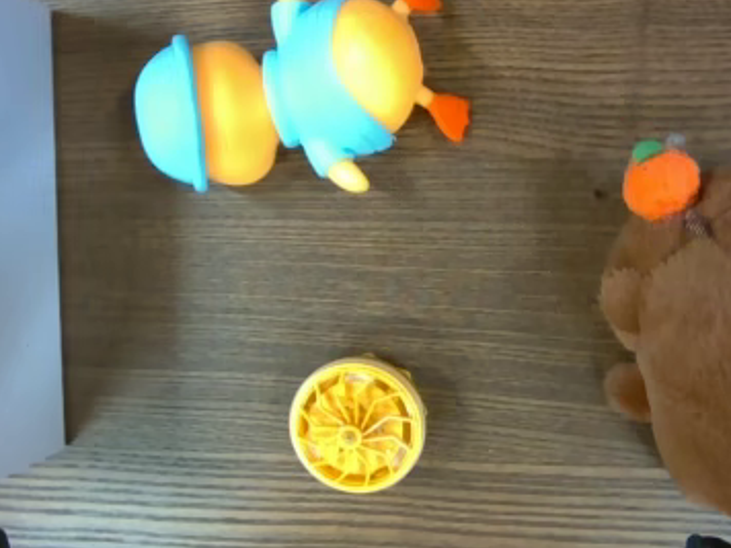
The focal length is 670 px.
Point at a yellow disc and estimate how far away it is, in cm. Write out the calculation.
Location: (360, 411)
Endpoints: (290, 424), (424, 424)
Span in the image = 424 - 290 = 134 px
True span ~ 5.1 cm
Depth = focal length * true span / span in the image = 670 * 5.1 / 134 = 25.5 cm
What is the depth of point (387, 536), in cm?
27.7
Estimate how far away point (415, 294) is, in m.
0.265
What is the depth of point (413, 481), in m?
0.273
